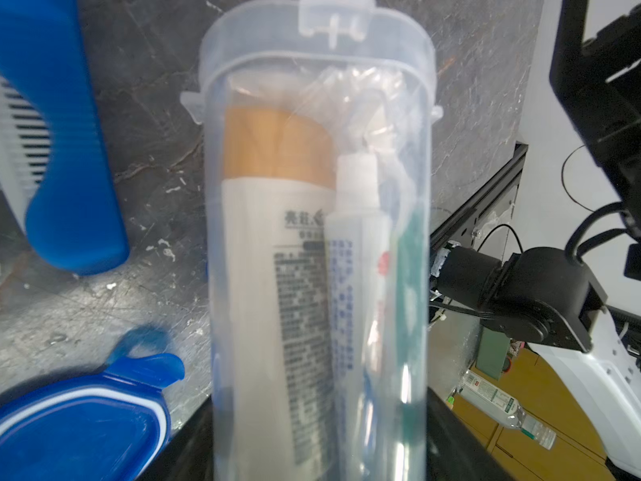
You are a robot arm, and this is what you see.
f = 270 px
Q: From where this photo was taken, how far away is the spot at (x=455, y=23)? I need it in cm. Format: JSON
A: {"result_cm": 23.8}
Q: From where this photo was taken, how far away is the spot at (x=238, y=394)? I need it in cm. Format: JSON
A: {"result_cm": 6.3}
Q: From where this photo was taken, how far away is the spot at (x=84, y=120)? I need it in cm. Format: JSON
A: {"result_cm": 9.2}
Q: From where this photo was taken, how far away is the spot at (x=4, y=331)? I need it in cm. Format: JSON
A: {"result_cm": 10.1}
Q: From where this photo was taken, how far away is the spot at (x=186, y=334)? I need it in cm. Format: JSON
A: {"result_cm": 15.2}
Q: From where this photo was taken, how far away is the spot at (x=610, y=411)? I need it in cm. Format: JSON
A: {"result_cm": 27.0}
